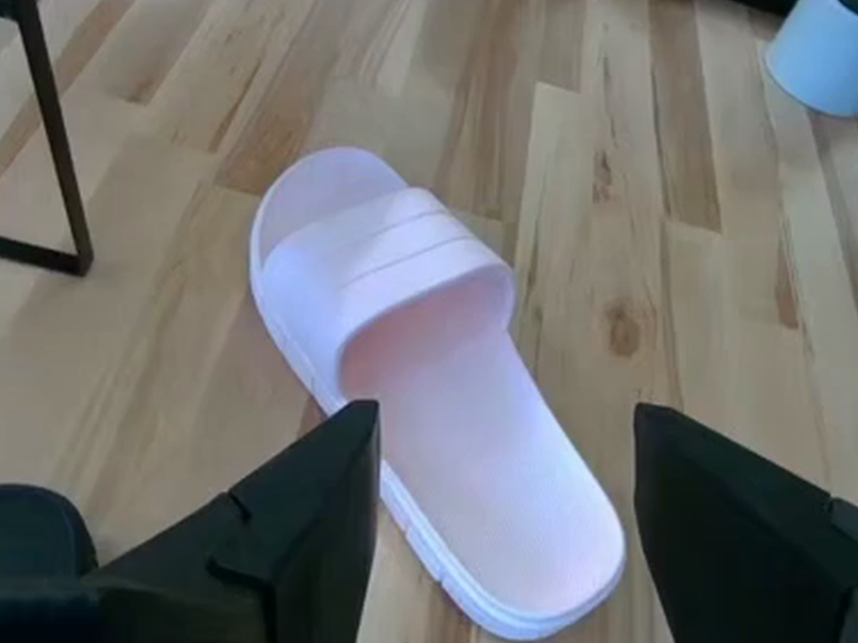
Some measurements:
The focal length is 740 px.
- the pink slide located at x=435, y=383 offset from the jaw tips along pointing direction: 0.216 m.
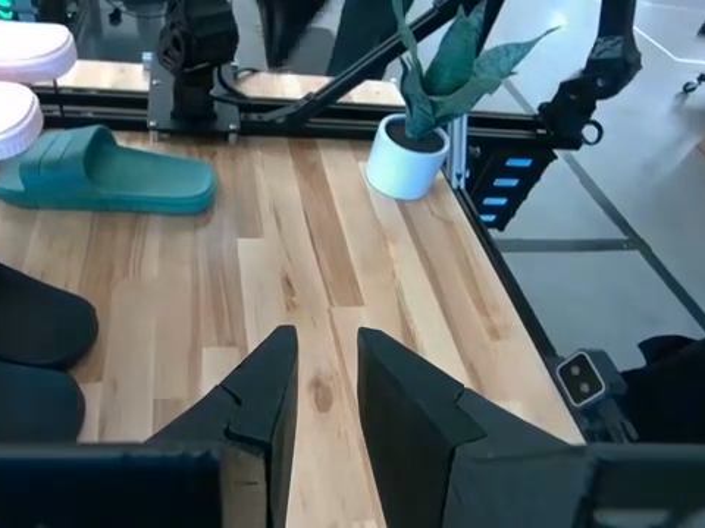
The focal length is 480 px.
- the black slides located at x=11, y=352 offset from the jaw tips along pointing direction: 0.252 m.
